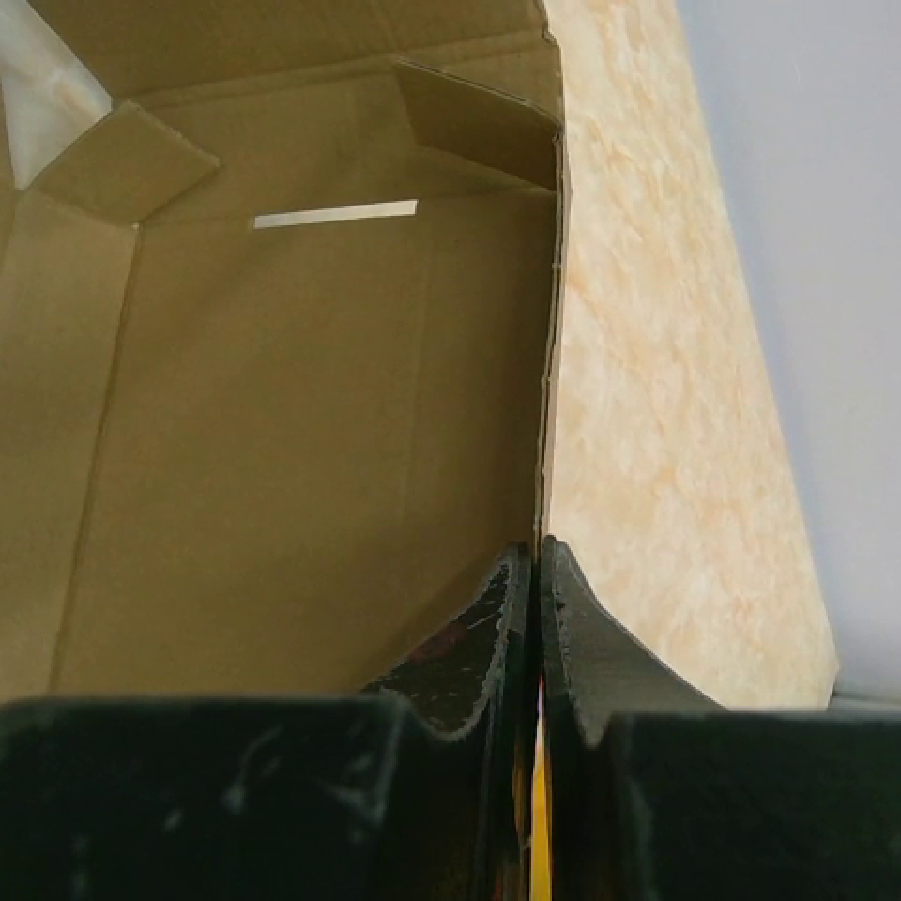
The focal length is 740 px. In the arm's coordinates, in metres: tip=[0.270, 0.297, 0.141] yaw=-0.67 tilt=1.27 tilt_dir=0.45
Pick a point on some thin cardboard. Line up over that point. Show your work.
Thin cardboard: pixel (248, 445)
Going straight down, the gripper lands at: (444, 558)
Offset right in the image ≈ -0.020 m
Offset up in the image ≈ 0.028 m
Image right, in the arm's axes = (cos(yaw), sin(yaw)) = (cos(-0.67), sin(-0.67)) = (0.784, -0.621)
Image up, in the arm's axes = (-sin(yaw), cos(yaw)) = (0.621, 0.784)
Move = offset right × image right + offset up × image up = -0.020 × (0.784, -0.621) + 0.028 × (0.621, 0.784) = (0.002, 0.034) m
Goal = tip + move = (0.270, 0.297) + (0.002, 0.034) = (0.272, 0.331) m
Length of the move = √(0.002² + 0.034²) = 0.034 m
Lined up to begin with (within 0.02 m)? 0.034 ≥ 0.02, so no
